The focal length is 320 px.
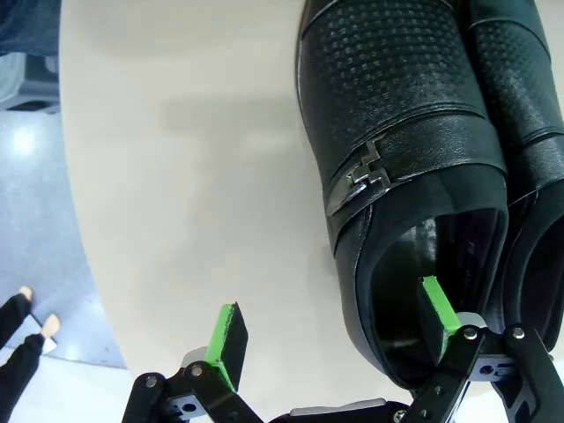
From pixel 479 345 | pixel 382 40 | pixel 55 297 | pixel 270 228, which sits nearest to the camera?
pixel 479 345

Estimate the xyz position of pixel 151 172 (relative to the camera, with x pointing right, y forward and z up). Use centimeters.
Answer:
(-8.5, 19.1, 2.9)

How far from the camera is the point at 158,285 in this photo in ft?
0.71

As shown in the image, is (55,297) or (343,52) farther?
(55,297)

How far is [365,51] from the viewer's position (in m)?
0.13

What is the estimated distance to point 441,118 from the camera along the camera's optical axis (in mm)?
109

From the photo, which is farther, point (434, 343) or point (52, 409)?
point (52, 409)

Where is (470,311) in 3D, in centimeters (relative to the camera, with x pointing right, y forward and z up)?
(10.0, 14.7, -5.1)

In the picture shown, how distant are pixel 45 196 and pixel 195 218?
4.421ft

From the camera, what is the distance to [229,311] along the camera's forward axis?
128 mm

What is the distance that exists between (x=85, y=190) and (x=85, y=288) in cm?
139.1

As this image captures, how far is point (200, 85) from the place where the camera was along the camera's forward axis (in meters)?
0.17

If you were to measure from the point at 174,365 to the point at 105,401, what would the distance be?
1.92 meters

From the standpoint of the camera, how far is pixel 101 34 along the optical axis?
0.16 m

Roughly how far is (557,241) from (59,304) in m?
1.82

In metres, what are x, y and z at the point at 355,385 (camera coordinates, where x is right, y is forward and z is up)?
(0.065, 0.262, -0.155)

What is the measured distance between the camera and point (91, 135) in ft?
0.59

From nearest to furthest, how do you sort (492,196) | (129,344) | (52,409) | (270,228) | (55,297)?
(492,196) < (270,228) < (129,344) < (55,297) < (52,409)

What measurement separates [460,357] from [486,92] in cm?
13.8

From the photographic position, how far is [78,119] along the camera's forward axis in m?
0.18

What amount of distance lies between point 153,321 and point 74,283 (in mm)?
1392

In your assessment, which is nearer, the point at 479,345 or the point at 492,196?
the point at 479,345

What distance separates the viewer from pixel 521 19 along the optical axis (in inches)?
5.05
